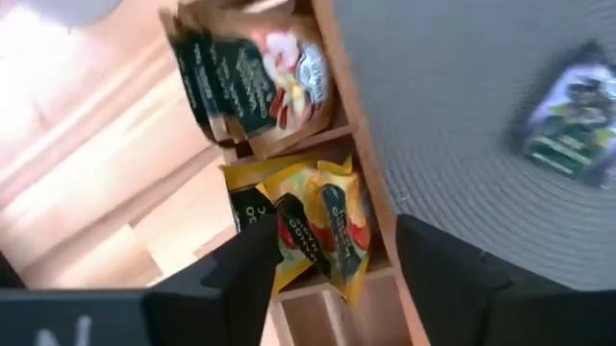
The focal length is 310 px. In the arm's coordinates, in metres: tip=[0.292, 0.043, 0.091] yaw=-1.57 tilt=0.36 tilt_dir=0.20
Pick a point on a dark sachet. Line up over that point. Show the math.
Dark sachet: at (570, 130)
Going straight down, the gripper lands at: (338, 217)
Gap right in the image: about 0.140 m
Gap up in the image: about 0.046 m
Image right, in the arm's axes = (cos(yaw), sin(yaw)) = (cos(-1.57), sin(-1.57)) = (0.001, -1.000)
Image up, in the arm's axes = (-sin(yaw), cos(yaw)) = (1.000, 0.001)
Move = gap right * image right + gap up * image up = 0.140 * (0.001, -1.000) + 0.046 * (1.000, 0.001) = (0.046, -0.140) m
Target = tip + move = (0.292, 0.043) + (0.046, -0.140) = (0.338, -0.097) m
Length of the move = sqrt(0.046^2 + (-0.140)^2) = 0.147 m
Lined up to begin with (within 0.02 m)? 0.147 >= 0.02, so no
